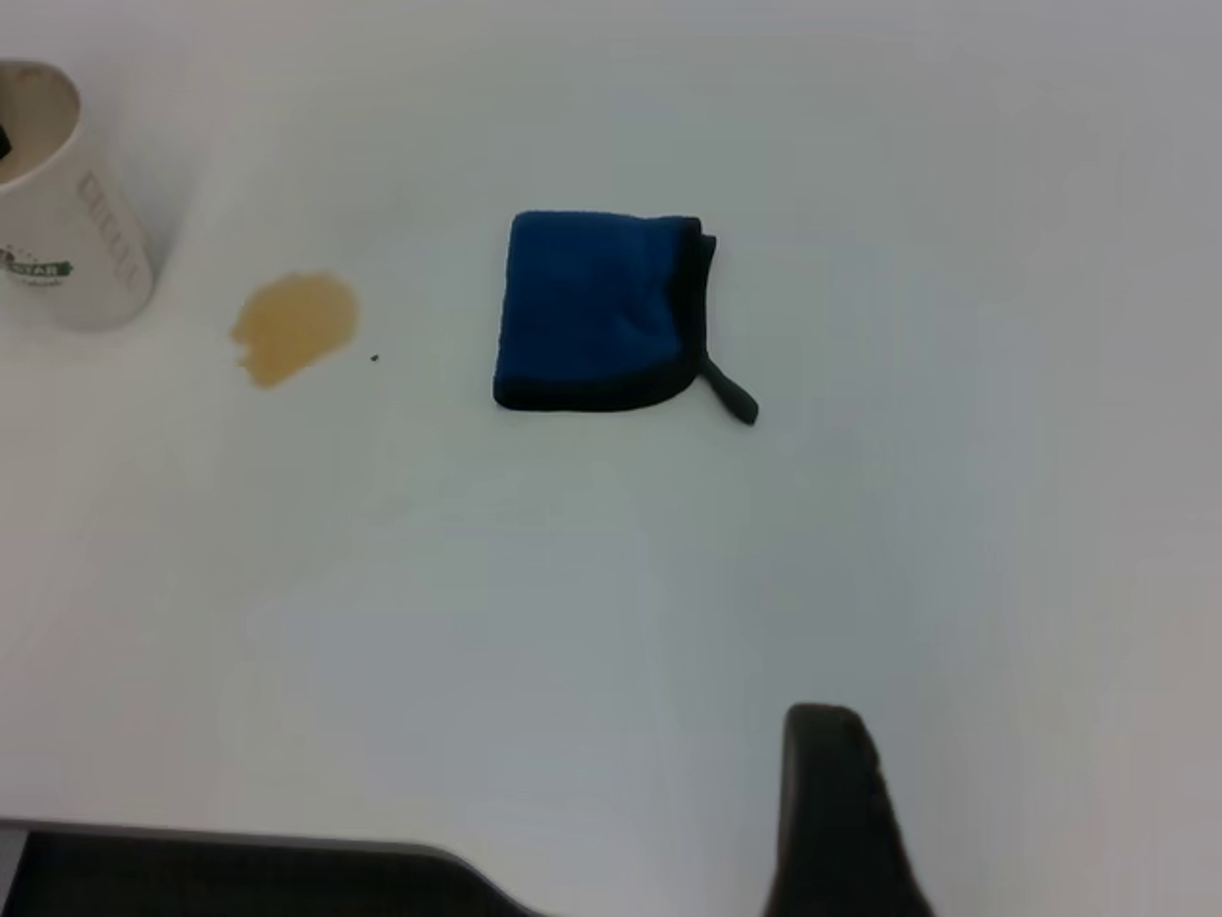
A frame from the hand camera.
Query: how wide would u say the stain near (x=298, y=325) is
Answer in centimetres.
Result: Approx. 6.6 cm.
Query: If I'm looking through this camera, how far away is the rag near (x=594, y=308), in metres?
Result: Approx. 0.597 m.
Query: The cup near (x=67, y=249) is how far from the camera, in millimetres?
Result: Approx. 552 mm.
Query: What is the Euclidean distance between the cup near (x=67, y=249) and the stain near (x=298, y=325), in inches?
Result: Approx. 4.4 in.
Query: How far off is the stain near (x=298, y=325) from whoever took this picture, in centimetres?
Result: Approx. 60.8 cm.
